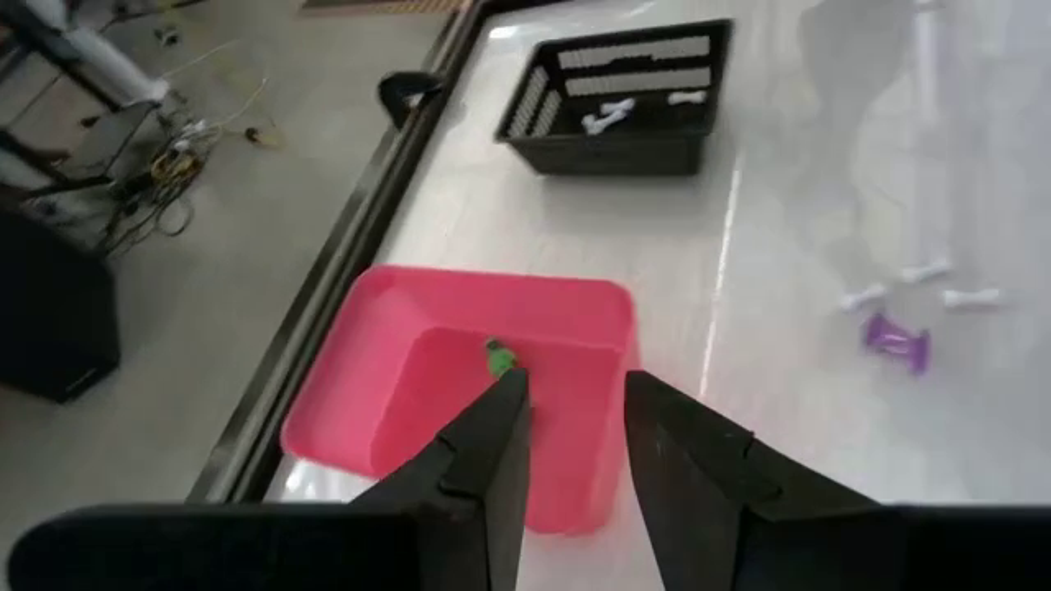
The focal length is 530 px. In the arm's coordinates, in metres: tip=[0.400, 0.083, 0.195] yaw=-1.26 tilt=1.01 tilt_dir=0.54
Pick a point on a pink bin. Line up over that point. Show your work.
Pink bin: at (399, 375)
Going straight down, the gripper lands at: (686, 559)
Error right in the picture ≈ -0.175 m
Error up in the picture ≈ 0.126 m
Picture right, in the arm's axes = (cos(yaw), sin(yaw)) = (cos(-1.26), sin(-1.26)) = (0.306, -0.952)
Picture up, in the arm's axes = (-sin(yaw), cos(yaw)) = (0.952, 0.306)
Move = error right * picture right + error up * picture up = -0.175 * (0.306, -0.952) + 0.126 * (0.952, 0.306) = (0.066, 0.205) m
New position = tip + move = (0.400, 0.083) + (0.066, 0.205) = (0.466, 0.288) m
Length of the move = sqrt(0.066^2 + 0.205^2) = 0.215 m
Already lined up (within 0.02 m)? 0.215 >= 0.02, so no
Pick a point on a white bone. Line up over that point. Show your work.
White bone: at (680, 97)
Going straight down, the gripper lands at: (686, 559)
Error right in the picture ≈ 0.051 m
Error up in the picture ≈ 0.318 m
Picture right, in the arm's axes = (cos(yaw), sin(yaw)) = (cos(-1.26), sin(-1.26)) = (0.306, -0.952)
Picture up, in the arm's axes = (-sin(yaw), cos(yaw)) = (0.952, 0.306)
Move = error right * picture right + error up * picture up = 0.051 * (0.306, -0.952) + 0.318 * (0.952, 0.306) = (0.318, 0.049) m
New position = tip + move = (0.400, 0.083) + (0.318, 0.049) = (0.718, 0.132) m
Length of the move = sqrt(0.318^2 + 0.049^2) = 0.322 m
Already lined up (within 0.02 m)? 0.322 >= 0.02, so no
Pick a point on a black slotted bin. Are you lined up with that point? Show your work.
Black slotted bin: at (644, 64)
Going straight down, the gripper lands at: (686, 559)
Error right in the picture ≈ 0.029 m (as if seen from straight overhead; perspective puts the point's pixel left of the landing spot)
Error up in the picture ≈ 0.341 m
Picture right, in the arm's axes = (cos(yaw), sin(yaw)) = (cos(-1.26), sin(-1.26)) = (0.306, -0.952)
Picture up, in the arm's axes = (-sin(yaw), cos(yaw)) = (0.952, 0.306)
Move = error right * picture right + error up * picture up = 0.029 * (0.306, -0.952) + 0.341 * (0.952, 0.306) = (0.334, 0.077) m
New position = tip + move = (0.400, 0.083) + (0.334, 0.077) = (0.734, 0.160) m
Length of the move = sqrt(0.334^2 + 0.077^2) = 0.343 m
Lined up (within 0.02 m)? 0.343 >= 0.02, so no
